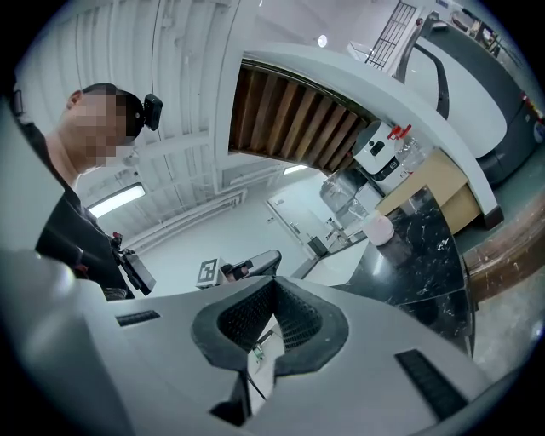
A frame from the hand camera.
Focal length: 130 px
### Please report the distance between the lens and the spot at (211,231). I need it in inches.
102.2 in.

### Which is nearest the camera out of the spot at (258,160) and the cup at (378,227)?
The cup at (378,227).

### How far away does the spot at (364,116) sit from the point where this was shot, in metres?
1.554 m.

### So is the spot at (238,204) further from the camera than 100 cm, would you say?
Yes.

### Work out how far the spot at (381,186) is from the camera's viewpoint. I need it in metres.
1.108 m.

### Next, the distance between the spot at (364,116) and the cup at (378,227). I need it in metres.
2.389 m.

